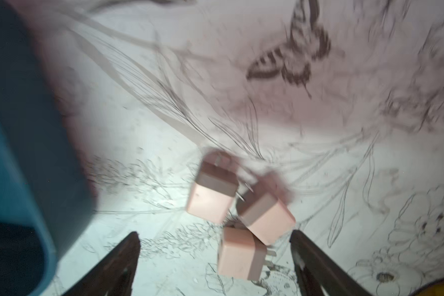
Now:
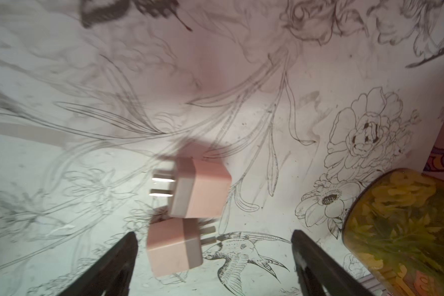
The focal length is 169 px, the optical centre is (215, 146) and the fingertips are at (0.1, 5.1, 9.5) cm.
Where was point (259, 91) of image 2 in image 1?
[346, 153]
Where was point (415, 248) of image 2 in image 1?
out of view
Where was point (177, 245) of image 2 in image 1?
[248, 252]
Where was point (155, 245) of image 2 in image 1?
[231, 244]
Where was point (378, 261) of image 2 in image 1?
out of view
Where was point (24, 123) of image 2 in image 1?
[186, 123]
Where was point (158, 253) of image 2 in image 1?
[231, 252]
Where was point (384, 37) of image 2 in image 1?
out of view
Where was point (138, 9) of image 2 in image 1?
[282, 77]
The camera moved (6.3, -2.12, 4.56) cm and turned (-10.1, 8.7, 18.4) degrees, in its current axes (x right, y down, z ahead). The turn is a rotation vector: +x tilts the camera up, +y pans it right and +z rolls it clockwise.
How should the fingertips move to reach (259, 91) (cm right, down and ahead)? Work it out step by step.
Same point in image 1: (346, 153)
Lens distortion: small
Without the rotation = (346, 153) rotated by (10.1, -8.7, -18.4) degrees = (304, 89)
Shift in x = 304 - 259 = 45 px
Pixels from centre = 304 - 215 = 89 px
Depth = (focal length * move right - pixels from centre * move ahead) / shift = (169 * 6.3 - 89 * 4.56) / 45 = (1064.7 - 405.84) / 45 = 658.86 / 45 = 14.6 cm
Right of the camera ~ 3.8 cm
Down from the camera ~ -4.4 cm
From the fingertips = (right, down, depth) - fingertips = (3.8, -4.4, 14.6) - (0.1, 5.1, 9.5) = (3.7, -9.5, 5.1) cm
Would closing now pinch that exact spot? no
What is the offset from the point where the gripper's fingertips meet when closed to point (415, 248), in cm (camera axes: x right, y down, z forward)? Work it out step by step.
Same point in image 1: out of view, so can't triangulate
Depth by eye ~ 18.5 cm
Right of the camera ~ 22.0 cm
Down from the camera ~ 10.5 cm
From the fingertips = (right, down, depth) - fingertips = (22.0, 10.5, 18.5) - (0.1, 5.1, 9.5) = (21.9, 5.4, 9.0) cm
Would closing now pinch that exact spot? no
